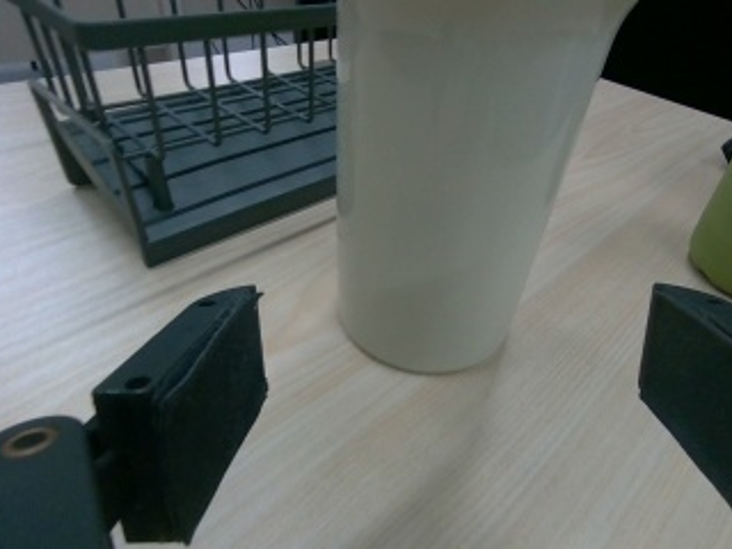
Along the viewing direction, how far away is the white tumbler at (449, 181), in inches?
It's 5.6 in away.
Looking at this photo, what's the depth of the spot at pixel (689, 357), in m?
0.078 m.
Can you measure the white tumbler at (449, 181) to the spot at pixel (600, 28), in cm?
It comes to 5.5 cm.
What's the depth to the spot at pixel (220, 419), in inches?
I'd say 3.2 in.
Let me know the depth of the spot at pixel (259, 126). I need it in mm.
Somewhere near 299 mm.
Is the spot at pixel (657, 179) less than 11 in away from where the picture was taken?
No.
